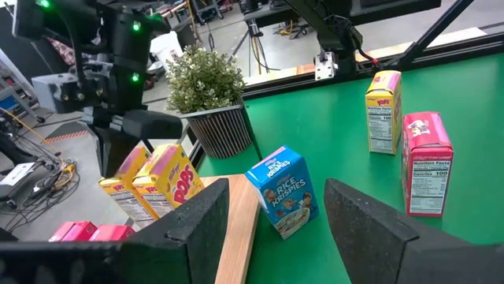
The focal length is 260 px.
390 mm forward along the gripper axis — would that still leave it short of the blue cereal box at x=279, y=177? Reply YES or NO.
NO

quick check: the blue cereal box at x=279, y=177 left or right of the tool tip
right

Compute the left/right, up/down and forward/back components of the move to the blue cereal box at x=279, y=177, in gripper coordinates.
right: 21 mm; down: 93 mm; forward: 192 mm

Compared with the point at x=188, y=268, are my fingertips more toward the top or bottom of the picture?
top

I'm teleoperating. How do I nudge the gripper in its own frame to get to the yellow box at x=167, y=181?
left: 124 mm; down: 104 mm; forward: 198 mm

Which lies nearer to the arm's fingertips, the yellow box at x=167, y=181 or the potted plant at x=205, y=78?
the yellow box

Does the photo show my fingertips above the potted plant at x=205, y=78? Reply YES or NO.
NO

